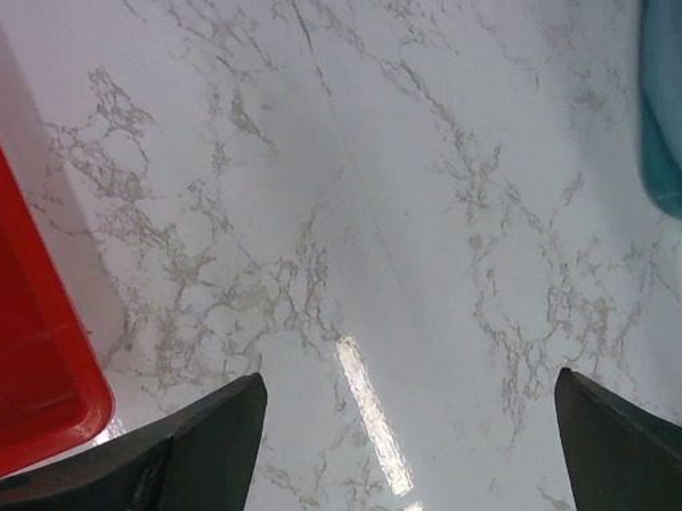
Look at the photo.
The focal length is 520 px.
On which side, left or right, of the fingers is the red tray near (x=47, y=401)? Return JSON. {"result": "left"}
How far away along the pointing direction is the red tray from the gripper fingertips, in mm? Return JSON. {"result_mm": 89}
